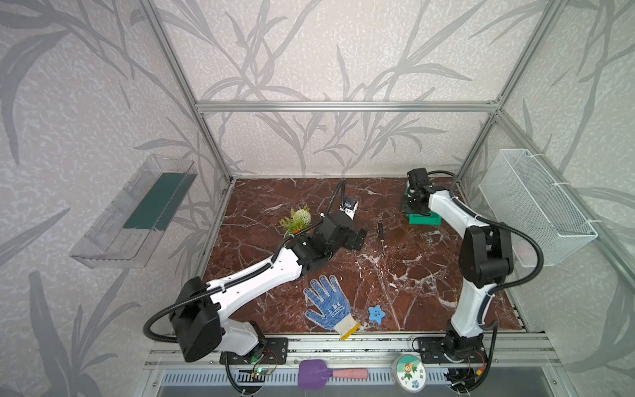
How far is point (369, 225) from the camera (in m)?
1.063
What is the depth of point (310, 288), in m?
0.877
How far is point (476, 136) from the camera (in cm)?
109.4
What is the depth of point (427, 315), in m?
0.825
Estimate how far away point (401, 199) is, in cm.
91.0
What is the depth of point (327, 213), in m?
0.574
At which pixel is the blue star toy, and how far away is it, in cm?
(376, 314), 81.1 cm
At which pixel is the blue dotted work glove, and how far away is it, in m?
(336, 316), 0.817 m
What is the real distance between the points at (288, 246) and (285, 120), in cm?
66.1
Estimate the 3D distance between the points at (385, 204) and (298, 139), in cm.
50.1
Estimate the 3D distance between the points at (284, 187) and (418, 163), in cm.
68.2
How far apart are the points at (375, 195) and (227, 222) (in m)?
0.685
